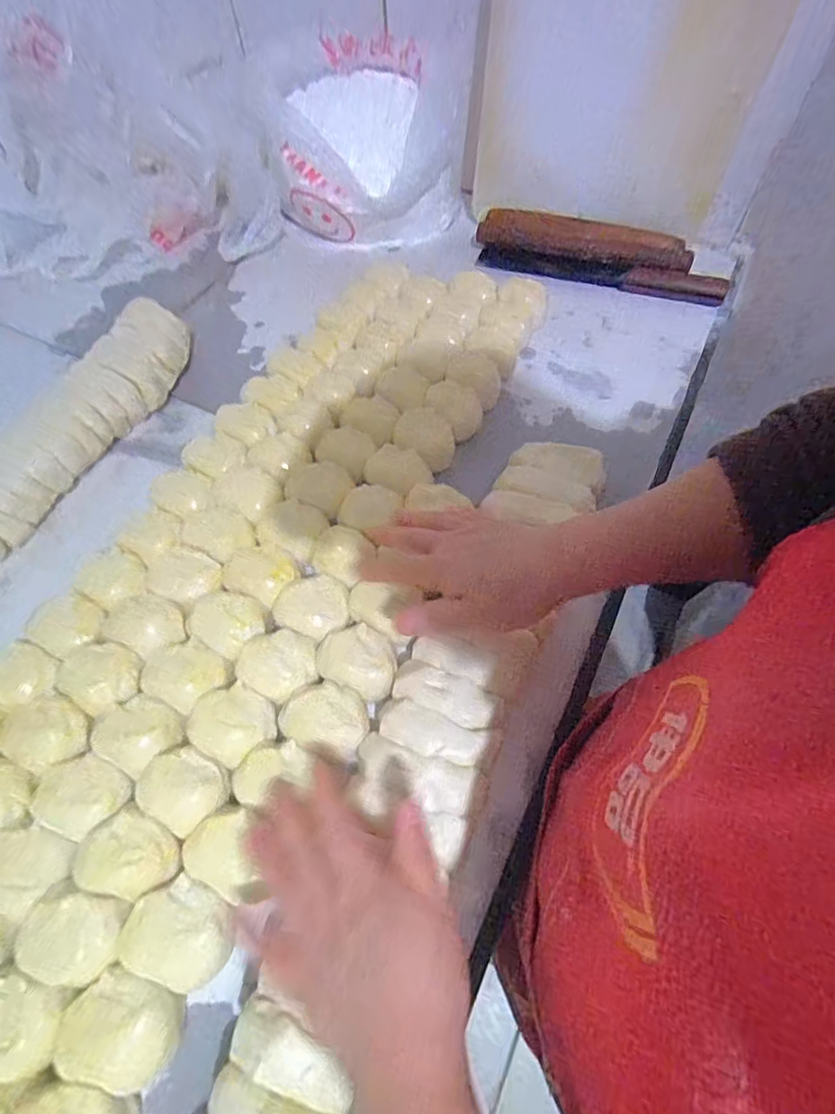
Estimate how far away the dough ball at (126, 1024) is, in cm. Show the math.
Opposite edges: (142, 979), (92, 1088)
True size ≈ 6.8 cm
Size in pixels = √((142 - 92)² + (1088 - 979)²) = 120 px
Focal length ≈ 500 px
Depth = focal length · true size / size in pixels = 500 · 6.8 / 120 = 28.3 cm
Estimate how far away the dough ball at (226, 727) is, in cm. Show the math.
Opposite edges: (195, 749), (263, 697)
True size ≈ 6.0 cm
Size in pixels = √((263 - 195)² + (749 - 697)²) = 86 px
Depth = focal length · true size / size in pixels = 500 · 6.0 / 86 = 34.9 cm
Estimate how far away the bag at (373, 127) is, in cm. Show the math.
Opposite edges: (362, 36), (362, 247)
True size ≈ 27.7 cm
Size in pixels = 247 - 36 = 211 px
Depth = focal length · true size / size in pixels = 500 · 27.7 / 211 = 65.6 cm
